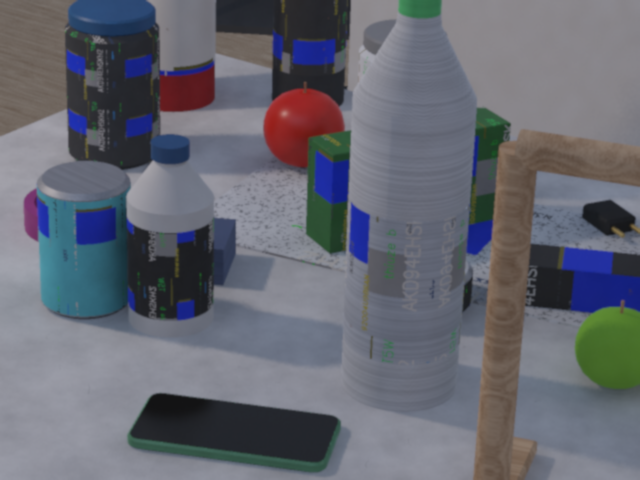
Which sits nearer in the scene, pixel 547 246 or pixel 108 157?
pixel 547 246

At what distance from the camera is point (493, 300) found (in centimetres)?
118.0

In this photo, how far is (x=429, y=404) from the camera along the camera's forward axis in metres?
1.373

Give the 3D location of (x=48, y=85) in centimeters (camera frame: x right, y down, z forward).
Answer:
(-63.3, -36.0, 431.7)

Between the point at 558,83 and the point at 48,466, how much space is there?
1060 mm

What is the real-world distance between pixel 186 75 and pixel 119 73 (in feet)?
0.592

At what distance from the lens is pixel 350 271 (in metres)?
1.350

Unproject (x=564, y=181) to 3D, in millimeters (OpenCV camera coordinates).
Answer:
(233, -56, 1767)

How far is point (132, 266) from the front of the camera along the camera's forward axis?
1.451 metres

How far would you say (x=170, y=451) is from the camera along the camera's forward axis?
1305mm

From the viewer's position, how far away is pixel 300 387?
4.583ft

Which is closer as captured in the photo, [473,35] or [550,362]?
[550,362]

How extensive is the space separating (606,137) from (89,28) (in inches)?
28.32

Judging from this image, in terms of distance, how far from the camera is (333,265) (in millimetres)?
1582

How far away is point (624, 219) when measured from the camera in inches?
65.01

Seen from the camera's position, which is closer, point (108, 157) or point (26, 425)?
point (26, 425)

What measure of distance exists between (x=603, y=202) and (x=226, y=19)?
4.083ft

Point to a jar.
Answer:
[112,81]
